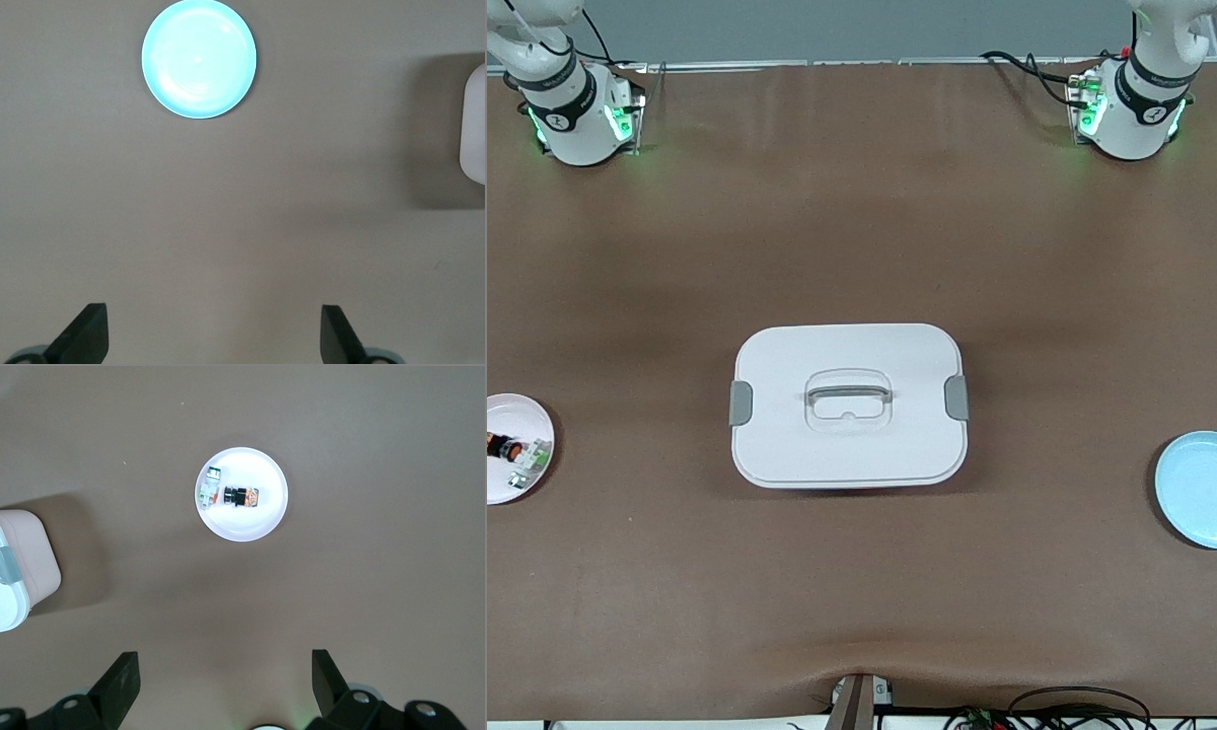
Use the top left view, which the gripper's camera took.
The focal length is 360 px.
**Calculate the distance from pixel (85, 304) to the empty light blue plate @ (198, 58).
[A] 50.2 centimetres [B] 213.8 centimetres [C] 81.4 centimetres [D] 131.9 centimetres**
A

**Calculate the distance from pixel (323, 17) to pixel (321, 118).
[A] 15.9 centimetres [B] 23.4 centimetres [C] 34.4 centimetres**
A

**Calculate the distance from pixel (483, 144) to pixel (199, 50).
[A] 82.9 centimetres [B] 45.1 centimetres [C] 24.6 centimetres**
B

**Calculate the distance from pixel (276, 118) to pixel (39, 361).
[A] 17.2 centimetres [B] 30.6 centimetres [C] 54.4 centimetres**
C

**which is nearer, pixel (85, 304) or pixel (199, 50)
[A] pixel (85, 304) [B] pixel (199, 50)**
B

**Check: the empty light blue plate @ (198, 58) nearer than 90 centimetres to camera?
[A] Yes [B] No**
A

**Estimate the distance from the camera to pixel (483, 144).
[A] 29.2 centimetres [B] 168.2 centimetres [C] 52.3 centimetres [D] 93.8 centimetres**
C

**how far away is pixel (39, 361) from the camera in this shot
[A] 10.5 centimetres [B] 5.3 centimetres**
A

